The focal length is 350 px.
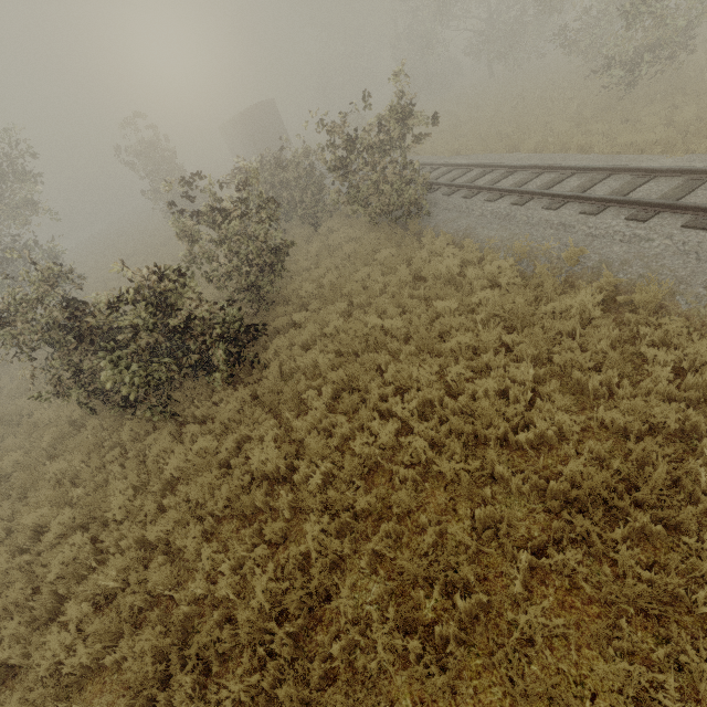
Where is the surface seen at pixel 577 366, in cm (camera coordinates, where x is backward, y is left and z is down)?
(-570, -360, 20)

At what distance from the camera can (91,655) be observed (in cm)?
490

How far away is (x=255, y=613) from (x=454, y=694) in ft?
7.95

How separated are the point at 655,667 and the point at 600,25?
908 inches

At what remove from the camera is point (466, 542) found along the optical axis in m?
4.50

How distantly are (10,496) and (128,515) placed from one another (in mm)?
5044

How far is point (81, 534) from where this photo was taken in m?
6.62

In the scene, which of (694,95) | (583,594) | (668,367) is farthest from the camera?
(694,95)

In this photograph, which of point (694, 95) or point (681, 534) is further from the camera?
point (694, 95)

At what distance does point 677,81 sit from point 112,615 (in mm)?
22012

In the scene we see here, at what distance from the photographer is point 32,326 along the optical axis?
8234 mm

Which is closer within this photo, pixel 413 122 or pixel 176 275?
pixel 176 275

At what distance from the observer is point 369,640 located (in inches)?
166

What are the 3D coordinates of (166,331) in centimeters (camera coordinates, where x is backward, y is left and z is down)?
(-770, 408, -47)

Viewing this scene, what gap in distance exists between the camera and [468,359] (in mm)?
6941

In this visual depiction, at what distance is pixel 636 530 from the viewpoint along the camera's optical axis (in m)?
3.98

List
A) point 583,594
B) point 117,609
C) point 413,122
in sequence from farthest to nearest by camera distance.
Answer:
point 413,122, point 117,609, point 583,594

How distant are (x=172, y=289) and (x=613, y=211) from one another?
32.8ft

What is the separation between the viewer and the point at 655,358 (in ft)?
17.5

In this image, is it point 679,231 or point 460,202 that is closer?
point 679,231

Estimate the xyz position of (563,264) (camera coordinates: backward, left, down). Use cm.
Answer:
(-759, -452, -191)

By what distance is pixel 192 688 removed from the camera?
432 centimetres
